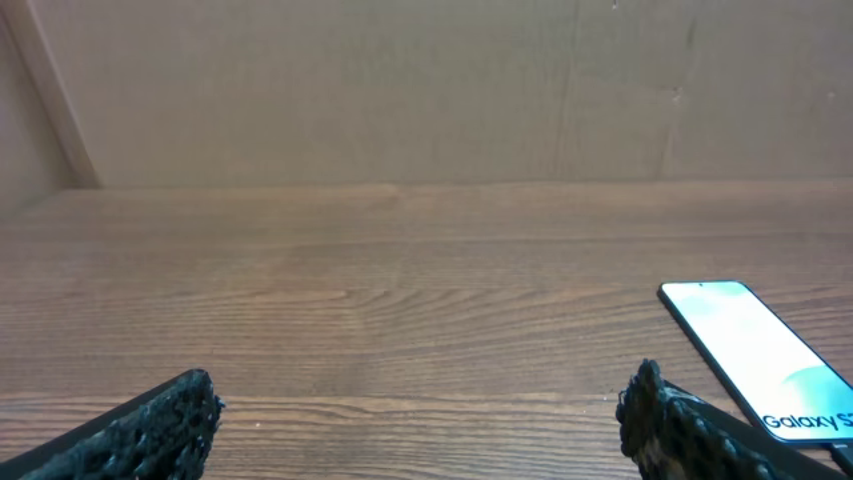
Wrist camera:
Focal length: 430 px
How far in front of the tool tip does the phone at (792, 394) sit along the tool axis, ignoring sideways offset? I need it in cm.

13.7

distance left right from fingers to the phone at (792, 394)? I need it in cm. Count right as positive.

+23.8

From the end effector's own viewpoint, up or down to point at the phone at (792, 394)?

down

